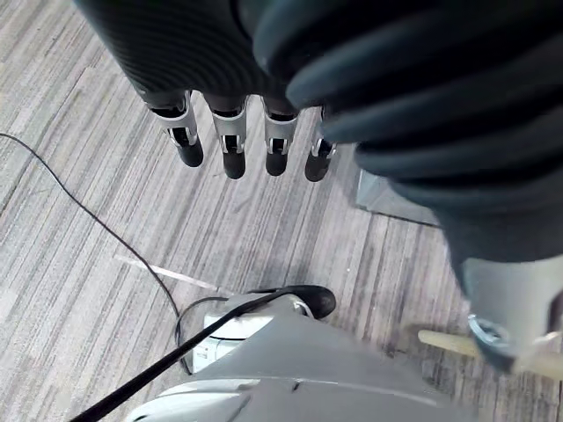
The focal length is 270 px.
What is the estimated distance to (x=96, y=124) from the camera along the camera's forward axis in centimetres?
69.3

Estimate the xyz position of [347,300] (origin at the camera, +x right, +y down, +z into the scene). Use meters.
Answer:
(0.117, 0.163, 0.542)

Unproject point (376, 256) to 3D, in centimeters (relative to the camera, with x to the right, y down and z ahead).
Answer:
(18.6, 7.7, 56.6)

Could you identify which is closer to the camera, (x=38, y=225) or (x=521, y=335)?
(x=521, y=335)

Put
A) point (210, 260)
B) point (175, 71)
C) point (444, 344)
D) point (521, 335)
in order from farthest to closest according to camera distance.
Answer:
point (210, 260) > point (444, 344) > point (521, 335) > point (175, 71)

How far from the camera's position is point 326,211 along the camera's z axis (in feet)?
1.97

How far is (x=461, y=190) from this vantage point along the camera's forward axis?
74mm

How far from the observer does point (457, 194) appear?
0.07m

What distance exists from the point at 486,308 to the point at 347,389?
116 millimetres

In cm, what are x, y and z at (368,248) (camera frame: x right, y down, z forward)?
(16.9, 6.1, 57.1)

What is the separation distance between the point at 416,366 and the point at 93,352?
629mm

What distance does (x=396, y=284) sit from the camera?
1.801 ft

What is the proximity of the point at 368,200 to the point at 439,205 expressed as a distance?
1.626 ft

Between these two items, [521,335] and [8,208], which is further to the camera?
[8,208]

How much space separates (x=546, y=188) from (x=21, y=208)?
2.941ft

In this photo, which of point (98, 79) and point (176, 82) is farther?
point (98, 79)

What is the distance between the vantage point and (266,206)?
0.61 meters

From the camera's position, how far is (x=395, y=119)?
67mm

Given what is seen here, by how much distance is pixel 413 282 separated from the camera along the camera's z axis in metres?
0.55

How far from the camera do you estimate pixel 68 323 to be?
54.2cm

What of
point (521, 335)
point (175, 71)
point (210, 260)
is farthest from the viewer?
point (210, 260)

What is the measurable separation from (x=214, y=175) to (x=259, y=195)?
12.5 cm

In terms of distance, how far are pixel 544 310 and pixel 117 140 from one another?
2.696 feet
